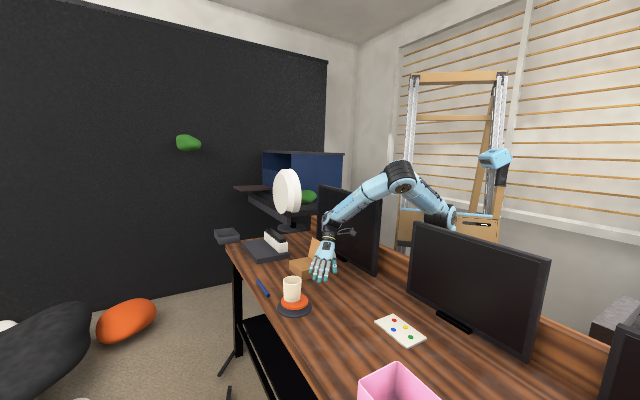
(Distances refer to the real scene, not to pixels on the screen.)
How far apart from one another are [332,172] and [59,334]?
6.261 feet

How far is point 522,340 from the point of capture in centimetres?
71.9

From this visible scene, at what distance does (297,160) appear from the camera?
1949 mm

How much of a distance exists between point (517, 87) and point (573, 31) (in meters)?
0.389

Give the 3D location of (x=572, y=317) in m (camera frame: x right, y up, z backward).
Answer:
(1.601, -0.745, -1.672)

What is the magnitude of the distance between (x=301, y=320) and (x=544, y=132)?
76.95 inches

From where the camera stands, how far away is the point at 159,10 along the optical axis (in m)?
2.214

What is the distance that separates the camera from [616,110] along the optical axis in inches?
57.35

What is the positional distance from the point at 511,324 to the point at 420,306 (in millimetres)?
295

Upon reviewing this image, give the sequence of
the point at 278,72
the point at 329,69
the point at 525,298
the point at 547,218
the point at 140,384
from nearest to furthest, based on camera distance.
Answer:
1. the point at 525,298
2. the point at 140,384
3. the point at 547,218
4. the point at 278,72
5. the point at 329,69

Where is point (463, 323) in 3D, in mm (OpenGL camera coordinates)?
(470, -405, -864)

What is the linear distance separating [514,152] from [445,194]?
62.3 cm

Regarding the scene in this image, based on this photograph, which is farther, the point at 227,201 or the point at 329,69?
the point at 329,69

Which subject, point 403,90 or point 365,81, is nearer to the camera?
point 403,90

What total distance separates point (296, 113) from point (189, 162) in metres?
1.102

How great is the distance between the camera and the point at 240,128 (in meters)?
2.380

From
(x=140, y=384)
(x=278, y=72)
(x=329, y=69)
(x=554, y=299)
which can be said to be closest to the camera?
(x=140, y=384)

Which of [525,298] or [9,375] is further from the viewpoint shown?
[9,375]

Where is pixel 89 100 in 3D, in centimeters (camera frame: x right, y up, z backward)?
(-160.3, 69.2, -183.3)

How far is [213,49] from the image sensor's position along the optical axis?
7.100 ft

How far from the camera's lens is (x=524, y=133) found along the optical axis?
1830 millimetres

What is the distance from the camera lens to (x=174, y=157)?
2.155 metres

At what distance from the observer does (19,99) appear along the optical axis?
1666mm
